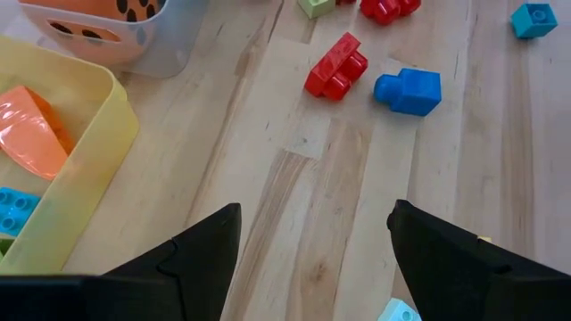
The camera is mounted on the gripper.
How far across, left or right, is the red block near (336, 67) from the jaws? 3.6 cm right
Please report the up or down distance, in the wrist camera image, between the gripper's pointing line and the red block near (336, 67). 4.7 cm up
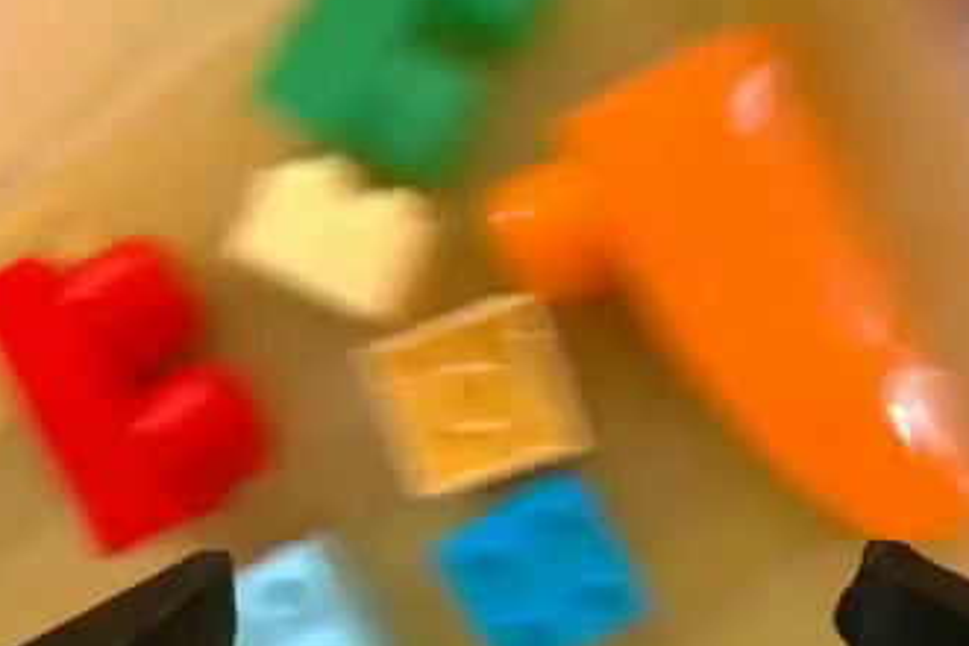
How far across, left or right, is the small yellow cube from the jaws? 0.6 cm left
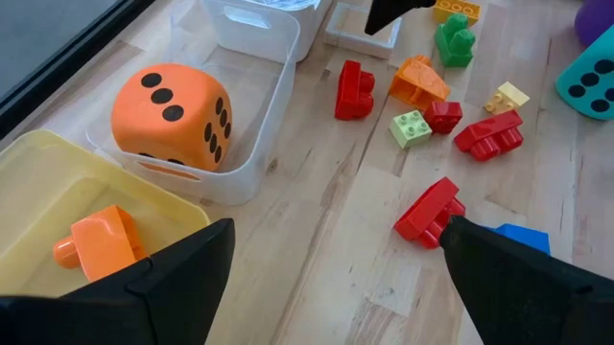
How far across, left or right, is the orange die near (173, 117) from the jaws? 12.0 cm left
